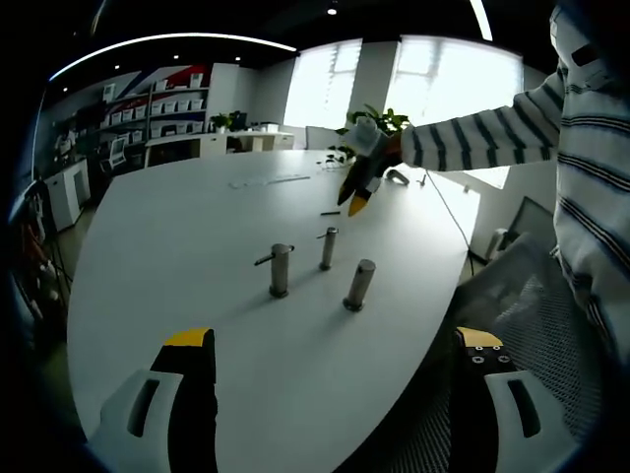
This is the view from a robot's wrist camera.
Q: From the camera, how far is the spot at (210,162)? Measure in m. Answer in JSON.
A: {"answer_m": 0.794}
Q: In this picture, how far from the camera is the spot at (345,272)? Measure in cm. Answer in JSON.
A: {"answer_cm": 30.7}
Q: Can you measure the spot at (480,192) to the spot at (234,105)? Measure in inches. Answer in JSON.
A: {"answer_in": 211.1}
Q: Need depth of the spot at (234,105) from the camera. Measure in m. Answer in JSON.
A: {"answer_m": 4.001}
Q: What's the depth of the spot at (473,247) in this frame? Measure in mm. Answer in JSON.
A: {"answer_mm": 2076}
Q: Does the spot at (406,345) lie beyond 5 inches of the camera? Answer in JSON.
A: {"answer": true}
